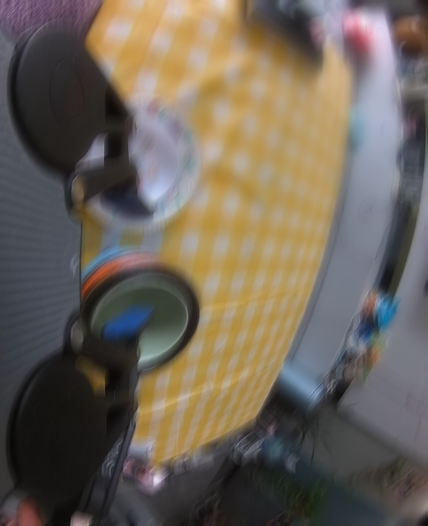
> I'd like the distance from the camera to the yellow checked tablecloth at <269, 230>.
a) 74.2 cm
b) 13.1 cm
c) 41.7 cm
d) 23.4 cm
c) 41.7 cm
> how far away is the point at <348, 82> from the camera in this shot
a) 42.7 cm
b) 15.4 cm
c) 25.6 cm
a) 42.7 cm
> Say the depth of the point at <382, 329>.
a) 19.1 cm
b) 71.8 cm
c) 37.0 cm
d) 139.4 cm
d) 139.4 cm
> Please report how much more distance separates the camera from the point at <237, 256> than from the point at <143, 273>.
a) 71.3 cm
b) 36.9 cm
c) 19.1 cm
c) 19.1 cm
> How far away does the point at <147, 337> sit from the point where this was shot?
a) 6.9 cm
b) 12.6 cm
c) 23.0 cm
c) 23.0 cm
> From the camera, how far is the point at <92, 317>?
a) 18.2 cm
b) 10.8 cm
a) 18.2 cm
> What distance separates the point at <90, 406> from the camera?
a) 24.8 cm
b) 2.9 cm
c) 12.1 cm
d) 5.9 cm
d) 5.9 cm
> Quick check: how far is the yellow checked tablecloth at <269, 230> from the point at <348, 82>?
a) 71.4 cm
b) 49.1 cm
b) 49.1 cm
